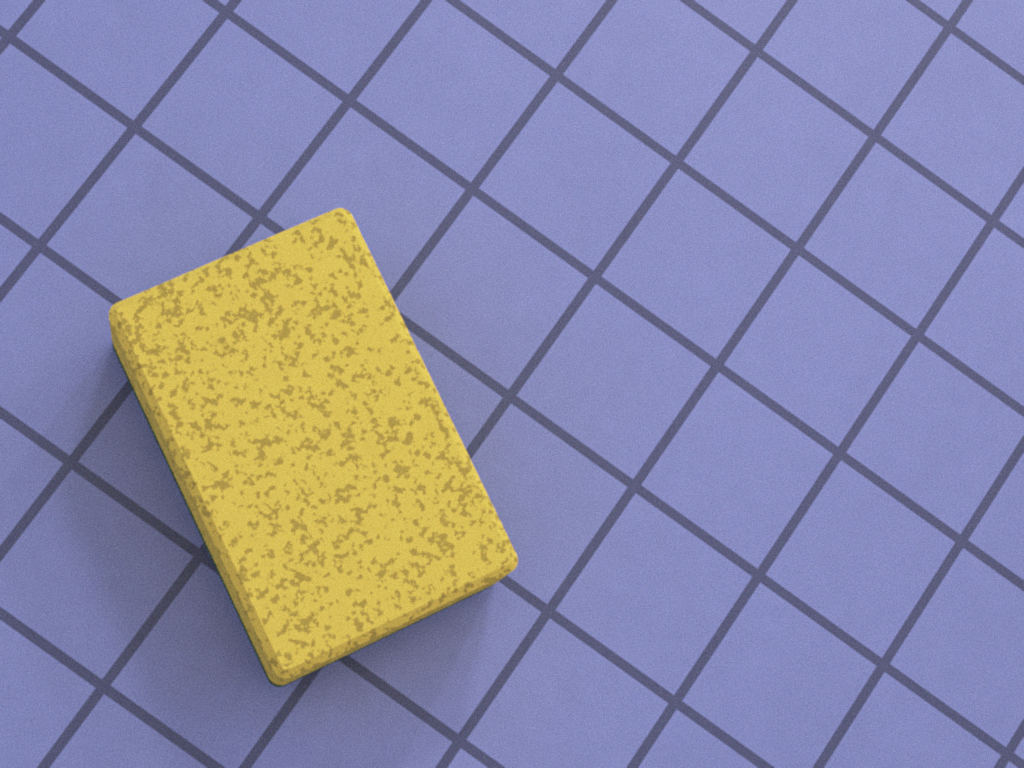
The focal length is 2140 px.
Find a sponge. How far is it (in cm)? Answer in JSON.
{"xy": [310, 445], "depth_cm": 52.6}
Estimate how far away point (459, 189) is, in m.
0.584
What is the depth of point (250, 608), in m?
0.517
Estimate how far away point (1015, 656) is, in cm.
58.2
